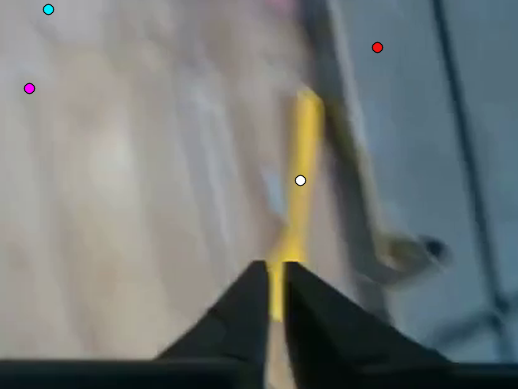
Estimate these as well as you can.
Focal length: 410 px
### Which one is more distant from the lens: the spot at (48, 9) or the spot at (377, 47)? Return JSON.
{"estimate": "spot at (377, 47)"}

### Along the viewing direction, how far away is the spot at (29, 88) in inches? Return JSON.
{"estimate_in": 10.9}

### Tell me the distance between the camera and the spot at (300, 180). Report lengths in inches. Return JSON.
{"estimate_in": 14.8}

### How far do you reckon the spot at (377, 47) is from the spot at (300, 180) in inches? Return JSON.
{"estimate_in": 7.5}

